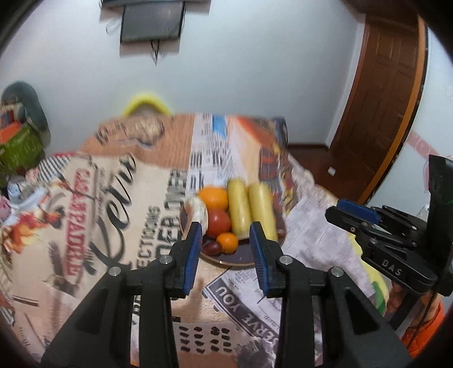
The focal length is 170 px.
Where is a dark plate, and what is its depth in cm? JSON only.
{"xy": [235, 263], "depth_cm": 22.9}
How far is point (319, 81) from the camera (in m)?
1.38
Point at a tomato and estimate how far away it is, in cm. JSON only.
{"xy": [218, 222], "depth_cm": 26.2}
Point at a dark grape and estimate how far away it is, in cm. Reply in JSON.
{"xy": [212, 248], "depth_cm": 23.7}
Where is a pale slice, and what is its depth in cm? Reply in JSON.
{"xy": [198, 211], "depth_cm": 24.7}
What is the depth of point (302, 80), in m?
1.32
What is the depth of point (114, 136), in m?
0.40
